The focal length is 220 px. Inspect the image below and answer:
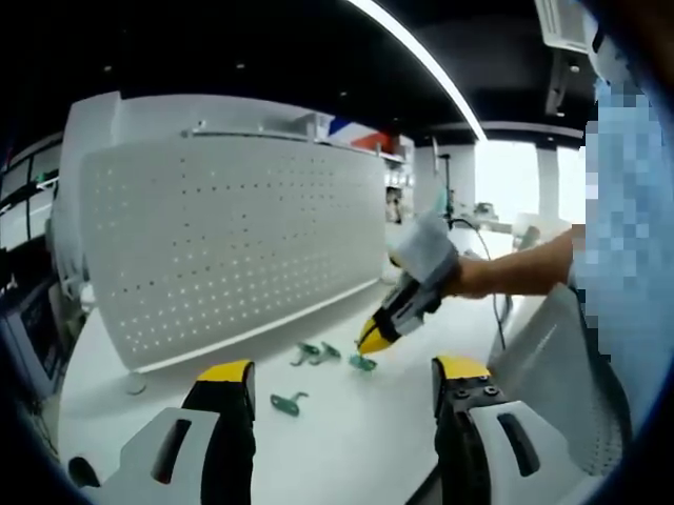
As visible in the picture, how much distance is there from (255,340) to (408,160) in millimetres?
4928

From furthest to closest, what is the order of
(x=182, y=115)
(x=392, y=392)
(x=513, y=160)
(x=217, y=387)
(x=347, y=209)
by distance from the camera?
(x=513, y=160) → (x=182, y=115) → (x=347, y=209) → (x=392, y=392) → (x=217, y=387)

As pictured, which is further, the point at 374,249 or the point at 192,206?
the point at 374,249

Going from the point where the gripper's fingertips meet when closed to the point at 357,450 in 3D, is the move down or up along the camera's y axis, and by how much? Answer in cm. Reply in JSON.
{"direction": "down", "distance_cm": 15.9}

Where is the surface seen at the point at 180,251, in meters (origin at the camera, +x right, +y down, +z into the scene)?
(-0.249, -0.010, 0.285)

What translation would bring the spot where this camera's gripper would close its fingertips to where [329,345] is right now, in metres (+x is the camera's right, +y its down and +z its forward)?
(-0.016, 0.093, 0.224)

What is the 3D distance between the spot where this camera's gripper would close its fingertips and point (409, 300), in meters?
0.183

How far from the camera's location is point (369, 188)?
1.890ft

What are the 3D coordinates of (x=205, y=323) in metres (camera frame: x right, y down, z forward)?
(-0.236, 0.114, 0.330)

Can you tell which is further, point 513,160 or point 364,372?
point 513,160

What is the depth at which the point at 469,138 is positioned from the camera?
4020 mm

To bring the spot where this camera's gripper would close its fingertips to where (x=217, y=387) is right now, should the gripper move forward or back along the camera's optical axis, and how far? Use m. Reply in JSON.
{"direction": "back", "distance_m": 0.055}

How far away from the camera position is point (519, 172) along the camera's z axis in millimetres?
3359

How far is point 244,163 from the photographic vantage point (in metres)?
0.335

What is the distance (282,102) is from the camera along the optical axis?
8.785 feet

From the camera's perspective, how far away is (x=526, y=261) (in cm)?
22.2

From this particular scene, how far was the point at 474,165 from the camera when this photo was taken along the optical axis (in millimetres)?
4107

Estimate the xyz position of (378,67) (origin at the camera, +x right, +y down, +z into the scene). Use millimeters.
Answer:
(509, -2553, 2164)

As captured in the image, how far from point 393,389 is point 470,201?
5.112 meters

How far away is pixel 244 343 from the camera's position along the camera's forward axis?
1.226 feet

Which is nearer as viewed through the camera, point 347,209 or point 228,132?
point 347,209

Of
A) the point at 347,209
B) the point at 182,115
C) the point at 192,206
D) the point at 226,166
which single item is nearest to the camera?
the point at 192,206

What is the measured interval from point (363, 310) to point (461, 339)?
22.8 centimetres

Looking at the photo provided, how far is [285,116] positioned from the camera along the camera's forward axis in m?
2.774

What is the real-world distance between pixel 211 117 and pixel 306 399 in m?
3.065

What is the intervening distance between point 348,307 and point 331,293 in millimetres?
56

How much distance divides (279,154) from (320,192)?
125 millimetres
